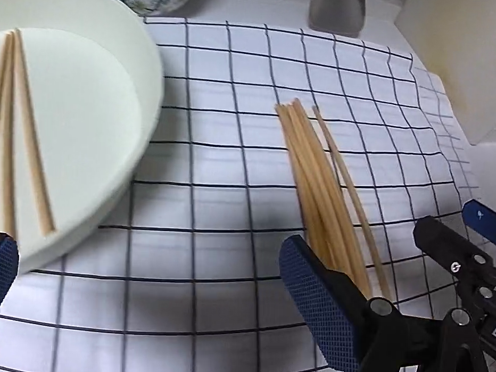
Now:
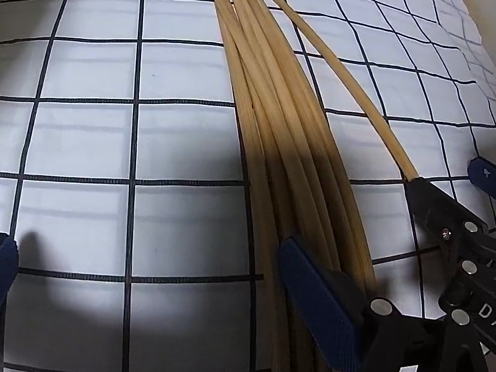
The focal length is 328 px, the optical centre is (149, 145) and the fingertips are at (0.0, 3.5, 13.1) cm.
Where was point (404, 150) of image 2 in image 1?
[381, 208]
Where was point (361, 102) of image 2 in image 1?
[359, 179]
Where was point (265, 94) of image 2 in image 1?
[312, 181]
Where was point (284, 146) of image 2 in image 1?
[322, 211]
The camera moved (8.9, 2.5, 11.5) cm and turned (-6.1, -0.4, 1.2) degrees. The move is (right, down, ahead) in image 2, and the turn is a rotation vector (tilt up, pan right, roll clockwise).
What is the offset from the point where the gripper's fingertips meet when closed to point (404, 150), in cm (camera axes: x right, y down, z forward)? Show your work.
In image 1: (381, 208)
Lens distortion: too large to triangulate
Depth by eye ≈ 14.1 cm
Right of the camera ≈ 14.1 cm
Down from the camera ≈ 0.3 cm
From the fingertips = (right, down, depth) - fingertips = (14.1, 0.3, 14.1) - (0.0, 3.5, 13.1) = (14.1, -3.2, 1.0) cm
Is that point where the fingertips would close? no
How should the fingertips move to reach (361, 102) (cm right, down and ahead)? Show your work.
In image 1: (359, 179)
Lens distortion: too large to triangulate
Depth by eye ≈ 15.4 cm
Right of the camera ≈ 11.8 cm
Down from the camera ≈ -2.4 cm
From the fingertips = (right, down, depth) - fingertips = (11.8, -2.4, 15.4) - (0.0, 3.5, 13.1) = (11.8, -5.9, 2.3) cm
Is that point where the fingertips would close? no
